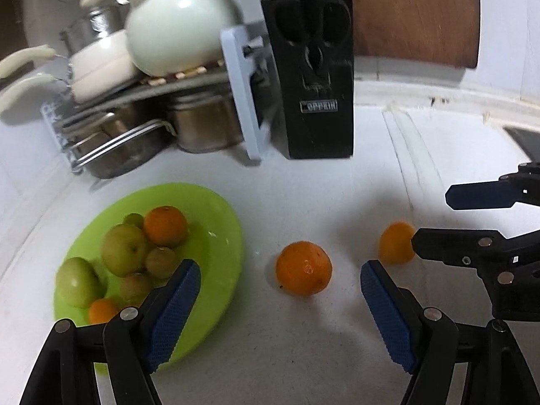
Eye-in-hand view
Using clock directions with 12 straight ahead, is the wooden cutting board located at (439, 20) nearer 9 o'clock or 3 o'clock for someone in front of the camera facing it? 9 o'clock
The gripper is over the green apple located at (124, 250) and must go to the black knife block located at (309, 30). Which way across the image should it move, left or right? right
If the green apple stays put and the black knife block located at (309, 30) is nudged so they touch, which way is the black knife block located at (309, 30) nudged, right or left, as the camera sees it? left
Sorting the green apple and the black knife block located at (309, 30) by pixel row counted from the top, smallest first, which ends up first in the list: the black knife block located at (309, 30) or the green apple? the black knife block
